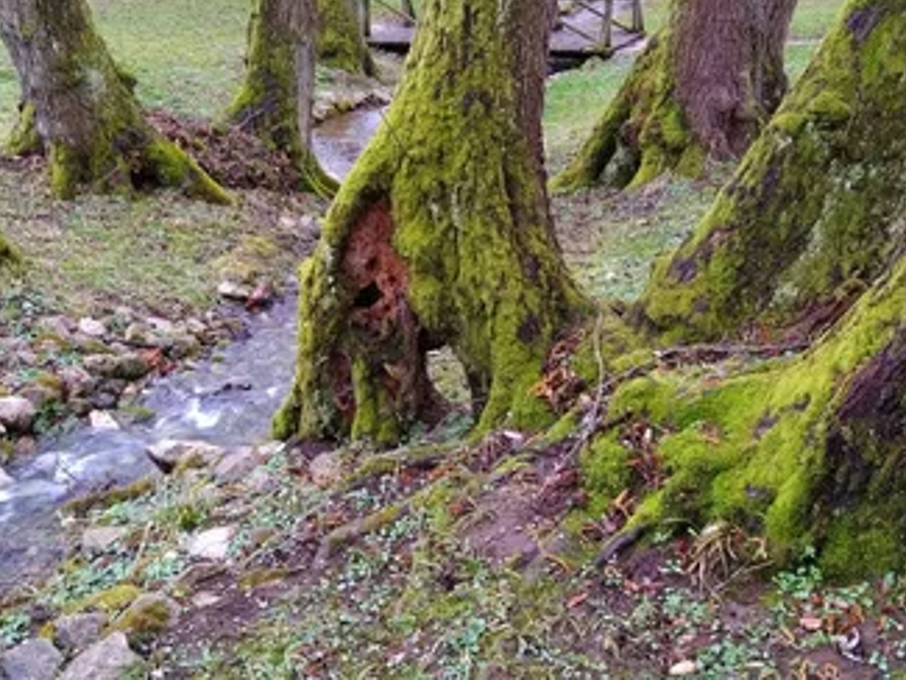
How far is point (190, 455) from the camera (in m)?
5.949
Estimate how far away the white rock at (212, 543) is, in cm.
432.0
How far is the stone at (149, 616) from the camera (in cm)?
372.3
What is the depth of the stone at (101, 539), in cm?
494.5
